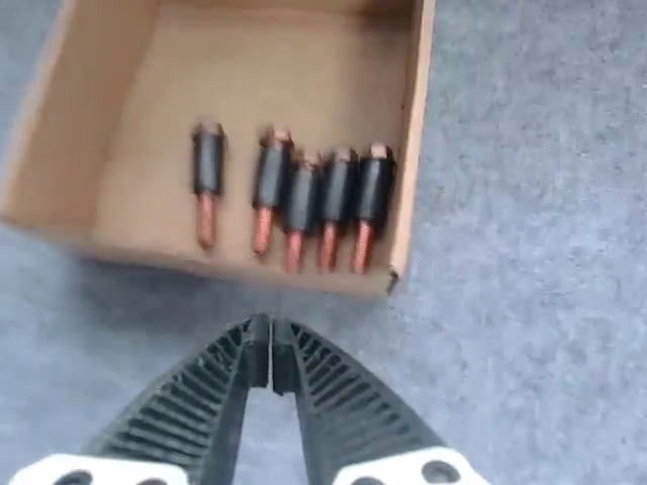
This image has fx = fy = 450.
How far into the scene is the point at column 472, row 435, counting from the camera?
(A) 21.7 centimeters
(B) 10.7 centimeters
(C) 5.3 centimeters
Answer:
A
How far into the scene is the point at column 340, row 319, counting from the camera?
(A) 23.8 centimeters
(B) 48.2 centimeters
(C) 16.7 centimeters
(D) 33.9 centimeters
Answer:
A
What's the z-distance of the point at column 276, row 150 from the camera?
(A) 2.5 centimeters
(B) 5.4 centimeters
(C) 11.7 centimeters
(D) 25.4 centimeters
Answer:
D
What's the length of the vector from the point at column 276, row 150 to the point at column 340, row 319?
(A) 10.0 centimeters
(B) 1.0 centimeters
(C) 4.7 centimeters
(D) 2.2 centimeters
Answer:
A
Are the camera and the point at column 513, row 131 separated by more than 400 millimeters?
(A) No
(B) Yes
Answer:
A
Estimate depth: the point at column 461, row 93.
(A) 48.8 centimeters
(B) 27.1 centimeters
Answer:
B
